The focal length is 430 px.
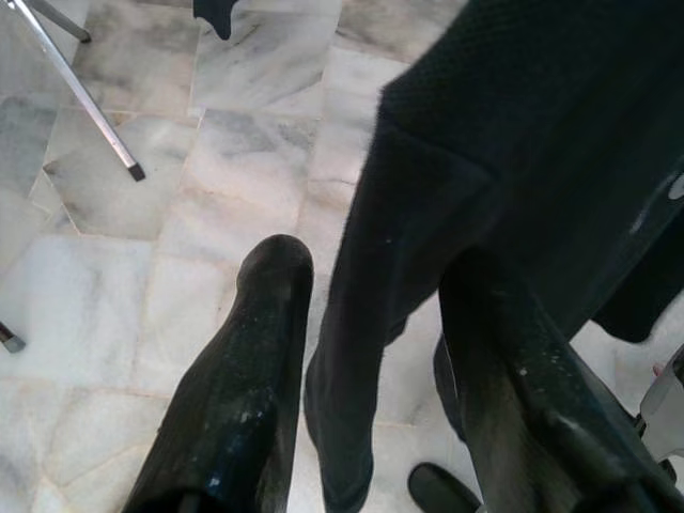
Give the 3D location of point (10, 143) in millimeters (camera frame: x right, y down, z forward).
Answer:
(-719, -245, 905)

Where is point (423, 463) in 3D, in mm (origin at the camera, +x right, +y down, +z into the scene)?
(117, 310, 648)

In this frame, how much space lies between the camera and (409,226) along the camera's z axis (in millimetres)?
73

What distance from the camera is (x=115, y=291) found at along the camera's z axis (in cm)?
77.8

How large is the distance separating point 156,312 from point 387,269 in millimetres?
771

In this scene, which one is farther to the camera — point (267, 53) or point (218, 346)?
point (267, 53)

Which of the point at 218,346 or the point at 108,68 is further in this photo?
the point at 108,68

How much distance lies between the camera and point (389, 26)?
975mm

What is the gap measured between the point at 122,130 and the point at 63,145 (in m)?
0.126

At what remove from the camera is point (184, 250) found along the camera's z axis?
0.801m

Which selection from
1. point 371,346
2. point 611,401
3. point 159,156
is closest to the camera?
point 611,401

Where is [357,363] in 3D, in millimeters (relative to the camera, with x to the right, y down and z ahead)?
(2, 23, 95)

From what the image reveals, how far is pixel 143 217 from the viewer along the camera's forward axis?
83.0 centimetres

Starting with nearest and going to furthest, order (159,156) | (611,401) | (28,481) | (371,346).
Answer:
(611,401), (371,346), (28,481), (159,156)

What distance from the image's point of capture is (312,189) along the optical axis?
0.835 meters

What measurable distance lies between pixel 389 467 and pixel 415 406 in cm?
9.8

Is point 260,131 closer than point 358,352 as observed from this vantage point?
No

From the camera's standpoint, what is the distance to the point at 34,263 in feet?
2.640

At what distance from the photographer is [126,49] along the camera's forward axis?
0.988 m

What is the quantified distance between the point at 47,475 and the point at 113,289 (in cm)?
31.0

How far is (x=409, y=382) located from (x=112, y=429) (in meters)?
0.491

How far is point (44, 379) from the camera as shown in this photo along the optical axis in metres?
0.725

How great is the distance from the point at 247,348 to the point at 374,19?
3.554ft
